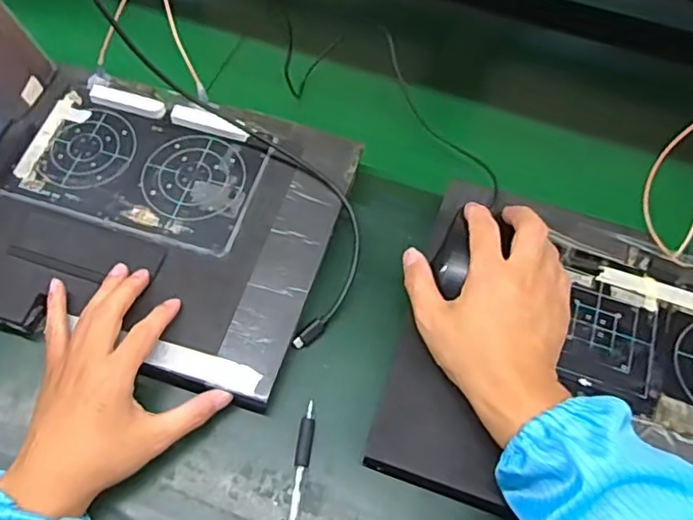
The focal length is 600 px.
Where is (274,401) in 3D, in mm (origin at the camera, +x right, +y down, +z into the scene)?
(-59, 113, 464)

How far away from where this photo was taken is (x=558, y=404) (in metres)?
0.39

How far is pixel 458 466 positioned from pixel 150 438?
0.708 ft

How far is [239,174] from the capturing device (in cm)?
52.8

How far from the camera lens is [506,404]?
0.40 m

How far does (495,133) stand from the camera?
0.79m

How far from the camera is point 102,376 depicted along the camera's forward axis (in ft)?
1.30

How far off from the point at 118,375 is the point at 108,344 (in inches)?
1.05

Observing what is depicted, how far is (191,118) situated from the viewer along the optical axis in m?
0.55

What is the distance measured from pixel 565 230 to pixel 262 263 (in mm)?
262

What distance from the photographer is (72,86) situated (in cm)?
56.6

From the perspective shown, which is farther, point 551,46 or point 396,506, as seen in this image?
point 551,46

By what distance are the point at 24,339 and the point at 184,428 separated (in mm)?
163

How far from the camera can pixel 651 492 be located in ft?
1.17

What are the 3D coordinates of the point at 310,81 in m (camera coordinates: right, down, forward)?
(-0.041, -0.181, 0.643)

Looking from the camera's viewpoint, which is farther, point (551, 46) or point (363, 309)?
point (551, 46)

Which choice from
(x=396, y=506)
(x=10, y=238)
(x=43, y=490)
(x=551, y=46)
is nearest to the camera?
(x=43, y=490)

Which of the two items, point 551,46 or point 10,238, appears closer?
point 10,238

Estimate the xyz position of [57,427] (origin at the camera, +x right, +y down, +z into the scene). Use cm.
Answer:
(-19.6, 11.3, 38.3)

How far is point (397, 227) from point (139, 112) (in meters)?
0.26

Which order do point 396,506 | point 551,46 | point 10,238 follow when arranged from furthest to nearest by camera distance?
1. point 551,46
2. point 10,238
3. point 396,506

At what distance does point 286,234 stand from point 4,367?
250 millimetres

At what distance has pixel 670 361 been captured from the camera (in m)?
0.48
